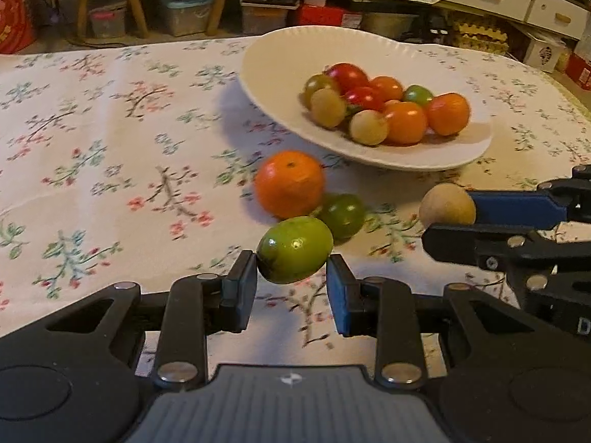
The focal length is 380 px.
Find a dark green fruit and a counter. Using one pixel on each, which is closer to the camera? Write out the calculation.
Dark green fruit: at (342, 214), depth ≈ 21.9 cm
Counter: at (46, 152), depth ≈ 24.6 cm
Comparison: 21.9 < 24.6
Closer: dark green fruit
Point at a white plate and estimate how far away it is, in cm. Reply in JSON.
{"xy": [271, 65], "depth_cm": 30.8}
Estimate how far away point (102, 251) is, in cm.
19.8
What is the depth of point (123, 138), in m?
0.266
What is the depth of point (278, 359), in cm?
17.1
